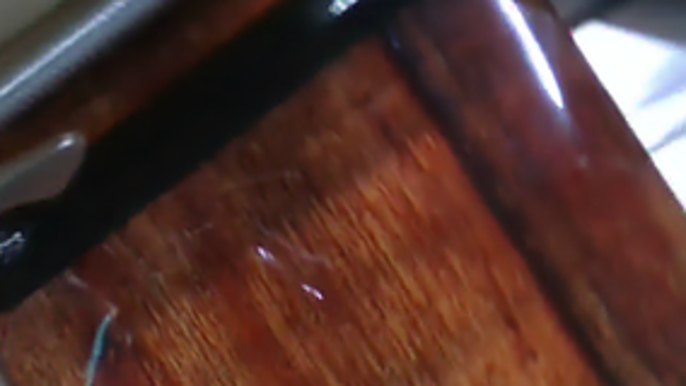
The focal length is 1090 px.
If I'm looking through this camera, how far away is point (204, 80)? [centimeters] 38.4 centimeters.
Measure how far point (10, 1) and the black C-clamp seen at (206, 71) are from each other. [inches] 4.9 inches.
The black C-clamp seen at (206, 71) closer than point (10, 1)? Nope.
